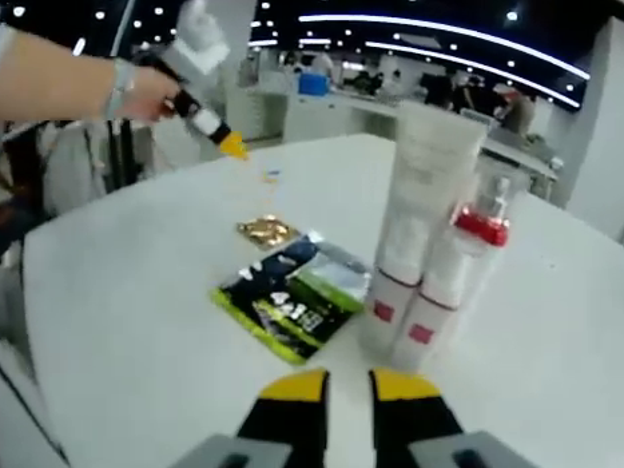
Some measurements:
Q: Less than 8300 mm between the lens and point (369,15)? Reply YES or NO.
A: YES
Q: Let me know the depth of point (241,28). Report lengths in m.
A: 3.654 m
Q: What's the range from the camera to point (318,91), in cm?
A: 290.3 cm
